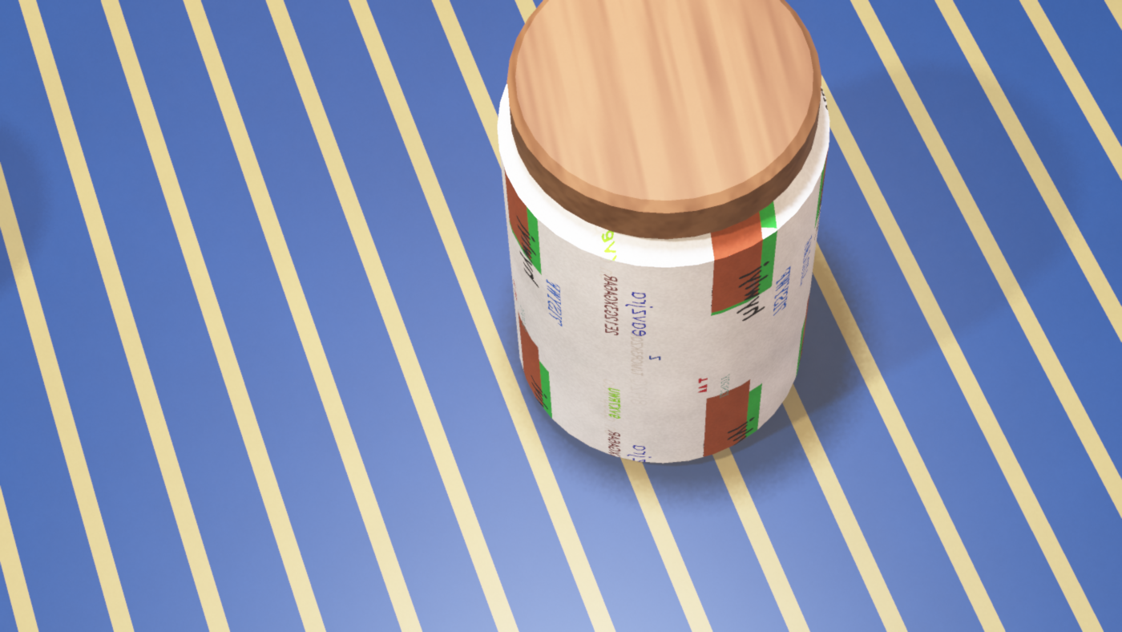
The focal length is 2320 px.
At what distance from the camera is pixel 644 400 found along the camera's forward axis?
0.58 m

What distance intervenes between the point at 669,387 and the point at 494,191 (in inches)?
4.40

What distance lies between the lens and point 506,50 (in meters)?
0.68

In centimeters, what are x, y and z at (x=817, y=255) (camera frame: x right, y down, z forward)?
(7.1, -1.7, 64.4)

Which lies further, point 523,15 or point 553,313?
point 523,15

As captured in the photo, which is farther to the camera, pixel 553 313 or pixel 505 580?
pixel 505 580

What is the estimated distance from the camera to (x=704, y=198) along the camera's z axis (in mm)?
504

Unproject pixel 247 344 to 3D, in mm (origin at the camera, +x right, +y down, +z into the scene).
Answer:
(-86, 8, 636)

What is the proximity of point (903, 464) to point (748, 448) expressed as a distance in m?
0.04

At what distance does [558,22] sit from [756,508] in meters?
0.15

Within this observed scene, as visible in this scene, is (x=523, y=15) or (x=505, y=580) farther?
(x=523, y=15)

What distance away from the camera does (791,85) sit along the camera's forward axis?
0.52 meters

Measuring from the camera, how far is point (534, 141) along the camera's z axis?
513 millimetres

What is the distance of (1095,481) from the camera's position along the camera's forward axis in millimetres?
608

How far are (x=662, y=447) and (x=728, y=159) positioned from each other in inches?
4.50

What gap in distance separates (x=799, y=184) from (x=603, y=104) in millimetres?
49

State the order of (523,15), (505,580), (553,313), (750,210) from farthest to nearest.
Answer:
(523,15) > (505,580) > (553,313) > (750,210)

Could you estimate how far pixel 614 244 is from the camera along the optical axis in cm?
51.9

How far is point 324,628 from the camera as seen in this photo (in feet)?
1.95

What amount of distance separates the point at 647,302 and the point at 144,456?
0.16m

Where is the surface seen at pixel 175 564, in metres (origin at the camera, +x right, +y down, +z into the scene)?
(-0.101, 0.065, 0.605)

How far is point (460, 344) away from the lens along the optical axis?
634 millimetres

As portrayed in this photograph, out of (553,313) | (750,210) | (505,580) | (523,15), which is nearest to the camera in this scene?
(750,210)
